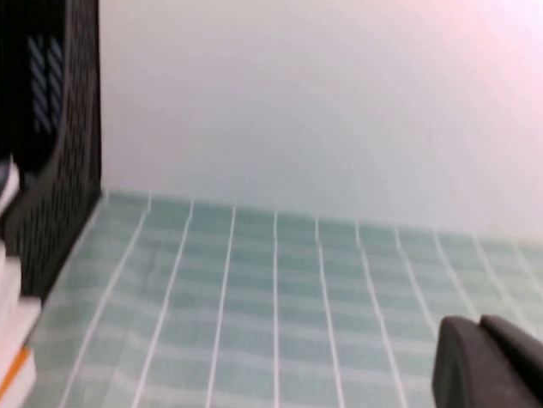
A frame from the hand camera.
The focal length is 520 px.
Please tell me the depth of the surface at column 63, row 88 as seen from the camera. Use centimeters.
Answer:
39.1
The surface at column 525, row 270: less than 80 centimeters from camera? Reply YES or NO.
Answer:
YES
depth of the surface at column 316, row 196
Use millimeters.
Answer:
568
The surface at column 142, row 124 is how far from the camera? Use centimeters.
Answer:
52.8
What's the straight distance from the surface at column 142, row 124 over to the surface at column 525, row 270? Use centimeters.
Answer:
42.3
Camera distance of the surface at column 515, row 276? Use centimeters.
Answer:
53.5
